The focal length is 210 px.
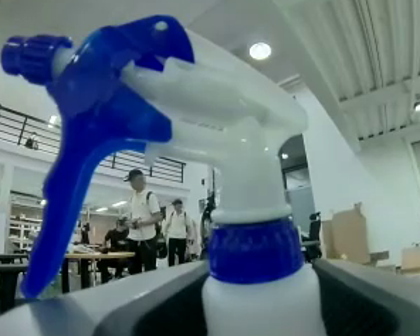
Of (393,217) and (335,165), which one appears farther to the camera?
(335,165)

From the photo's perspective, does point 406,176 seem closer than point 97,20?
Yes

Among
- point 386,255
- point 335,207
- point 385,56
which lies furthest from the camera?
point 335,207

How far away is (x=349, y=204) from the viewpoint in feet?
12.438

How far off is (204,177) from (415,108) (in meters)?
5.398

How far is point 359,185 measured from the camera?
3.712 m

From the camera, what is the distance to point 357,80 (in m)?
2.091

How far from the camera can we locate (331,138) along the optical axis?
4324 millimetres

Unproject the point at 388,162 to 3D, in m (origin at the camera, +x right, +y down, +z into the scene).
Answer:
(3.567, -0.090, 3.364)

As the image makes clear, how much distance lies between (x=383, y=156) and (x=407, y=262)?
3145 mm

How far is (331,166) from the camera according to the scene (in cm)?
422.3

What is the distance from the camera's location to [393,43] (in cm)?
143.9

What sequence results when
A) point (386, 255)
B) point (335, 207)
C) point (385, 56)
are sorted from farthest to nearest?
point (335, 207) → point (386, 255) → point (385, 56)

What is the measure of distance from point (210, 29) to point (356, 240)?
5.574 meters

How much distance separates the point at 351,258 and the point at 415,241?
1318 mm

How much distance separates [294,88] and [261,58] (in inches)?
47.55

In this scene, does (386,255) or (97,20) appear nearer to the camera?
(386,255)

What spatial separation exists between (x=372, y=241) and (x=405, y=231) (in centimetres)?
68.5

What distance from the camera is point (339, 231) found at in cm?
376.2

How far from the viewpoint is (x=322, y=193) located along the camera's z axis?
4.250m

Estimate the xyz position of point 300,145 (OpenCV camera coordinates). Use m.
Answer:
(2.272, -0.582, 5.088)

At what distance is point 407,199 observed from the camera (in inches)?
116.93

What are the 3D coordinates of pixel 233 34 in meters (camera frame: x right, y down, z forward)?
(0.412, -3.092, 4.478)
